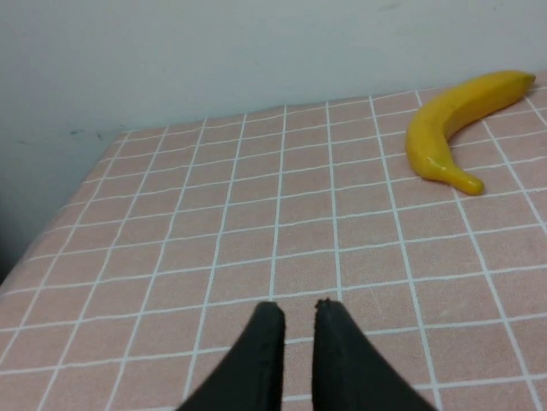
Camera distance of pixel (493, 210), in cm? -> 37.2
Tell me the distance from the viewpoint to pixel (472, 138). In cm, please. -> 45.4
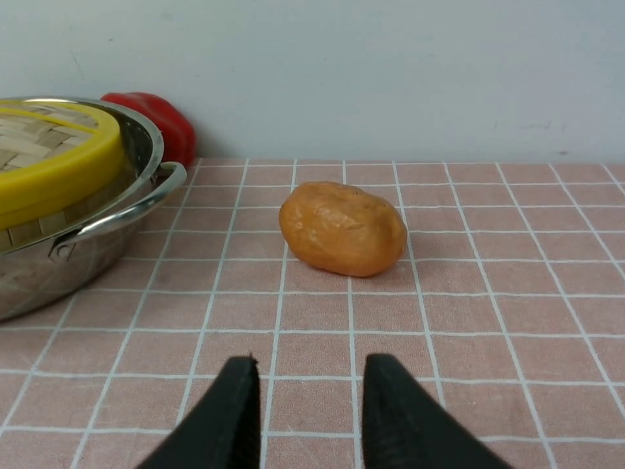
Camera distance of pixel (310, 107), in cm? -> 58.7
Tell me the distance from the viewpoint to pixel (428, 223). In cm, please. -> 48.9
